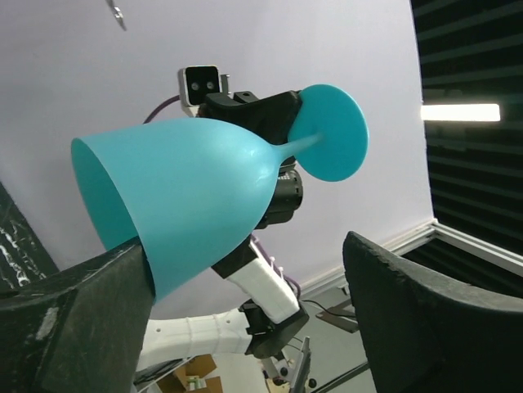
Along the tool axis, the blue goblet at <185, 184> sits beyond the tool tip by 0.4 inches.
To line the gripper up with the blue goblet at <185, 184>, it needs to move 1.1 inches to the left.
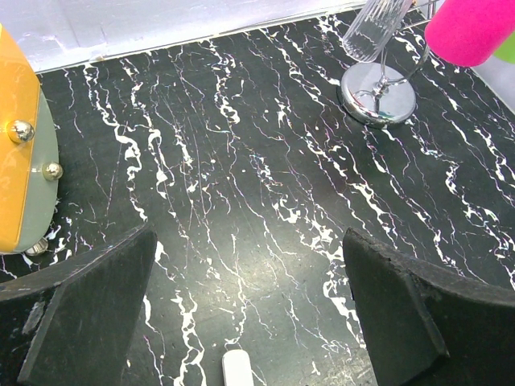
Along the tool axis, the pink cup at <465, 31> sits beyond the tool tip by 10.6 inches.
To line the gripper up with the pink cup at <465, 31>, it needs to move 9.0 inches to the right.
